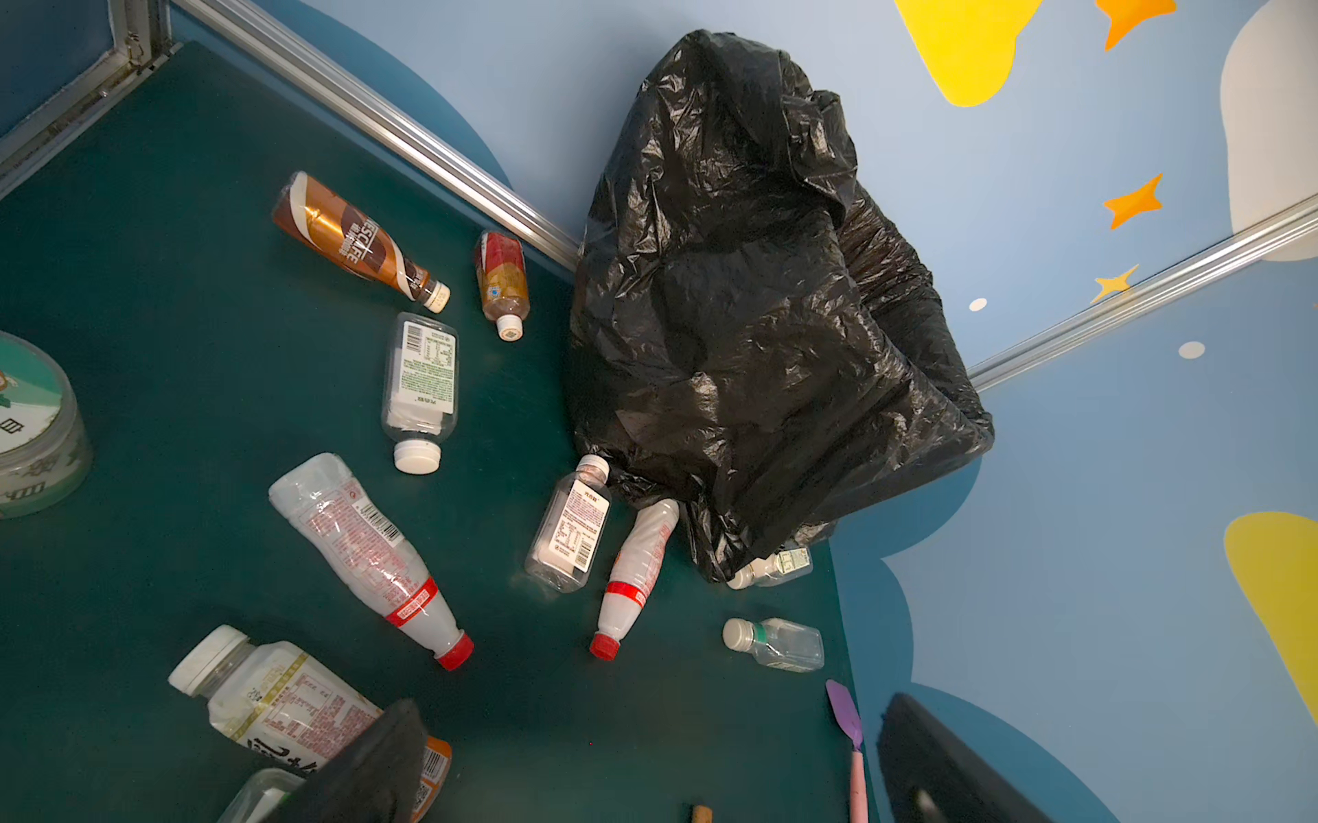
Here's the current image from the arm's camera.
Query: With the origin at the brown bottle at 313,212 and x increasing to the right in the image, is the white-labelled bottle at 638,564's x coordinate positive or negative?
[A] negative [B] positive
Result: B
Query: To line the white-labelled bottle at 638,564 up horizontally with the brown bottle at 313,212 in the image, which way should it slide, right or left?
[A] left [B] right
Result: A
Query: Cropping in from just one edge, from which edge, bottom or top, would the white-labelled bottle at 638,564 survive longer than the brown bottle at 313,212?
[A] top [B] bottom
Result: A
